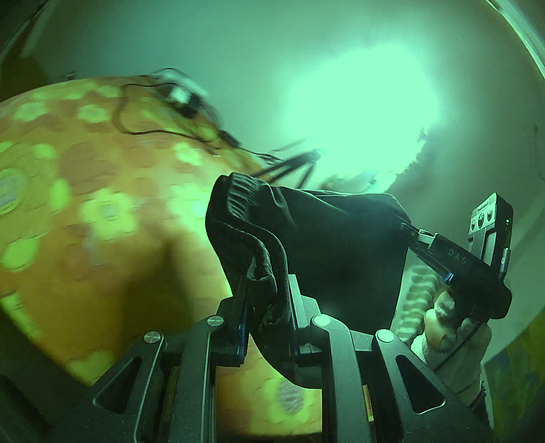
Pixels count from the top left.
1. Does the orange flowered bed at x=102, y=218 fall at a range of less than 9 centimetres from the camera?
nope
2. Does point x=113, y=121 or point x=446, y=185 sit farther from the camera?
point x=446, y=185
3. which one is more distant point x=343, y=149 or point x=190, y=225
point x=343, y=149
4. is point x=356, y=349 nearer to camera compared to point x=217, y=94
yep
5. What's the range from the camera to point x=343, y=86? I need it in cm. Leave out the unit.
45.4
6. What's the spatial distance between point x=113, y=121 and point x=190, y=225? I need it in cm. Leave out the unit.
23.0
